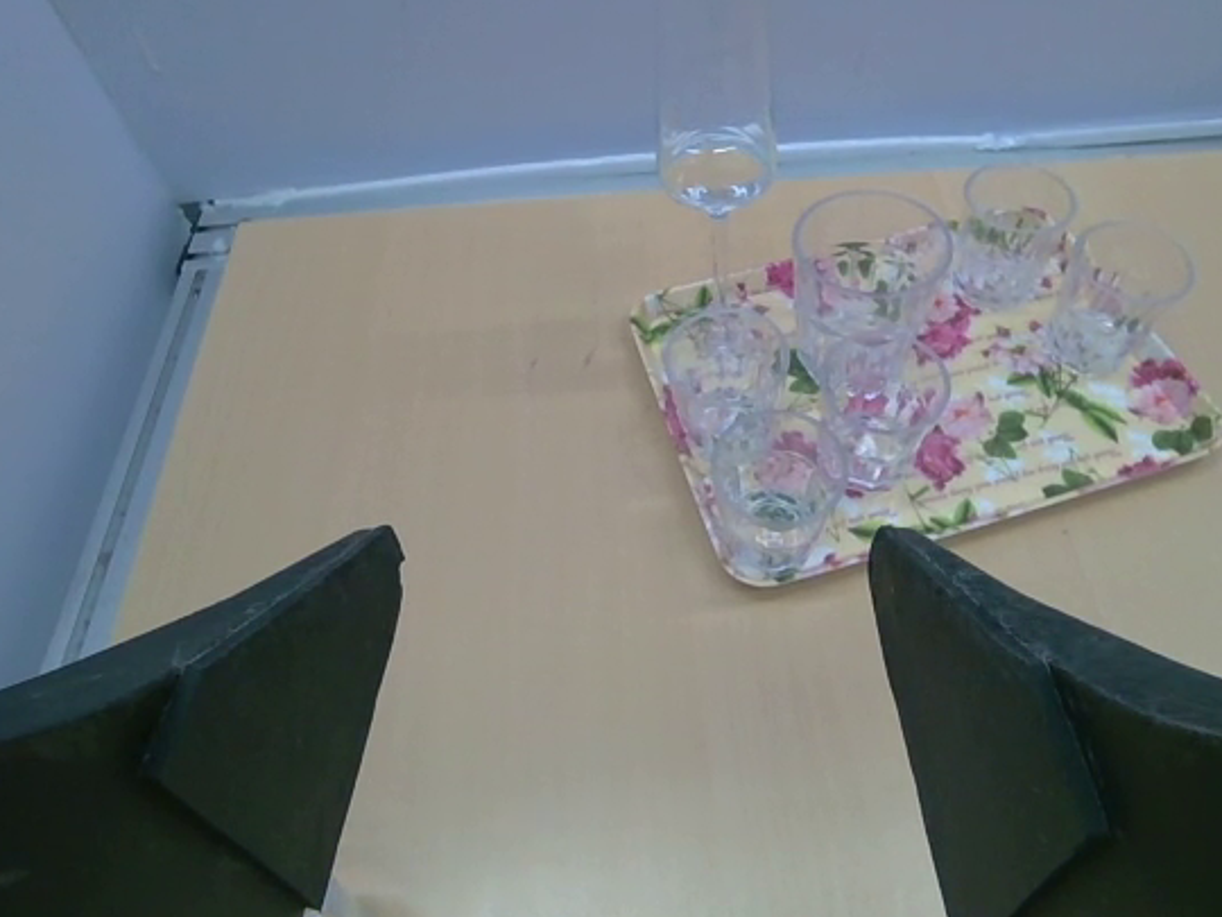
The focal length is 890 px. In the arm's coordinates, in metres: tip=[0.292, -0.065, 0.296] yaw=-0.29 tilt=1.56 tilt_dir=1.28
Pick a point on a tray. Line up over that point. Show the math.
Tray: at (1021, 431)
Where the gripper would land: (681, 904)
Gap right in the image ≈ 0.197 m
Gap up in the image ≈ 0.238 m
Image right, in the arm's axes = (cos(yaw), sin(yaw)) = (cos(-0.29), sin(-0.29)) = (0.958, -0.286)
Image up, in the arm's axes = (-sin(yaw), cos(yaw)) = (0.286, 0.958)
Move = gap right × image right + gap up × image up = 0.197 × (0.958, -0.286) + 0.238 × (0.286, 0.958) = (0.257, 0.172) m
Goal = tip + move = (0.292, -0.065) + (0.257, 0.172) = (0.549, 0.107) m
Distance to move = √(0.257² + 0.172²) = 0.309 m
Lined up before moving (within 0.02 m)? 0.309 ≥ 0.02, so no
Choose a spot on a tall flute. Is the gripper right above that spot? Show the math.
Tall flute: at (716, 64)
Where the gripper would land: (681, 904)
Gap right in the image ≈ 0.024 m
Gap up in the image ≈ 0.289 m
Image right, in the arm's axes = (cos(yaw), sin(yaw)) = (cos(-0.29), sin(-0.29)) = (0.958, -0.286)
Image up, in the arm's axes = (-sin(yaw), cos(yaw)) = (0.286, 0.958)
Move = gap right × image right + gap up × image up = 0.024 × (0.958, -0.286) + 0.289 × (0.286, 0.958) = (0.106, 0.270) m
Goal = tip + move = (0.292, -0.065) + (0.106, 0.270) = (0.398, 0.205) m
Distance to move = √(0.106² + 0.270²) = 0.290 m
Lined up (within 0.02 m)? 0.290 ≥ 0.02, so no
